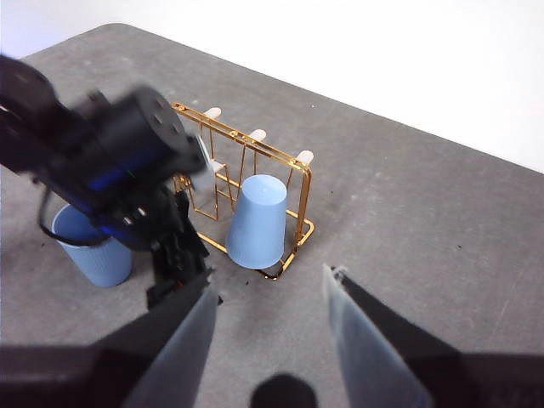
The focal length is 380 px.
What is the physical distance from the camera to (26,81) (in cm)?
27.0

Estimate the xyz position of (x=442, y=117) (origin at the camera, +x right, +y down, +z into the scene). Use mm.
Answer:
(336, -175, 790)

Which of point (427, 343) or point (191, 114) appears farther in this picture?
point (191, 114)

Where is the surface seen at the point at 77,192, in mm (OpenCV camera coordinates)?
(-156, -8, 299)

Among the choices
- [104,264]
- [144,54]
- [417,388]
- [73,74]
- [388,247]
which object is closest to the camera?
[417,388]

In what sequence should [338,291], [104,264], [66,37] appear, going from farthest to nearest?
1. [66,37]
2. [104,264]
3. [338,291]

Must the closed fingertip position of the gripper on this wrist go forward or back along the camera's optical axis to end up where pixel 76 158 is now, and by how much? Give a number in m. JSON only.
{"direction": "forward", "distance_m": 0.151}

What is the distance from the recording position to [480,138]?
77.9 cm

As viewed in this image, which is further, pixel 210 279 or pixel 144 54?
pixel 144 54

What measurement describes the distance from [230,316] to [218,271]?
0.070 meters

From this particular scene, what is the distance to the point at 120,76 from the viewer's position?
2.798 ft

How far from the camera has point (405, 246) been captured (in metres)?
0.606

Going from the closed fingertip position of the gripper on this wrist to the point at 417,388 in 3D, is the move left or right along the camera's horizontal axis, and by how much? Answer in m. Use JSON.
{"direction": "right", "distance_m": 0.026}

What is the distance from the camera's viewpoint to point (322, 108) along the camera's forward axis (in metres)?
0.845

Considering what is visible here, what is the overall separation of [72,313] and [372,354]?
495mm

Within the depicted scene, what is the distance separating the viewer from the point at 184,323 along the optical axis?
90 mm

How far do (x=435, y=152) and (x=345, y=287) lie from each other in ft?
2.404

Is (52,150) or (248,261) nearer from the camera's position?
(52,150)

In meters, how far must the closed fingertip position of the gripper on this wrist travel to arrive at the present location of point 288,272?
0.428

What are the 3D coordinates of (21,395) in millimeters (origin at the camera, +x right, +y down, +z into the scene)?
(-36, 27, 53)

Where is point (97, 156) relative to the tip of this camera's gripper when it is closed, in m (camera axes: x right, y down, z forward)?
(-0.134, -0.060, 0.151)

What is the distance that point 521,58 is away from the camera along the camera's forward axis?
0.655 m

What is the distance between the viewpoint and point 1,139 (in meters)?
0.267

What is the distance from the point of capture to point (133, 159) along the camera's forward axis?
0.953 feet

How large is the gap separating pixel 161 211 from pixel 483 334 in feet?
1.472

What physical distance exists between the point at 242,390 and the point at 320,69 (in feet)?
2.196

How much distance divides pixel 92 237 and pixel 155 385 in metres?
0.489
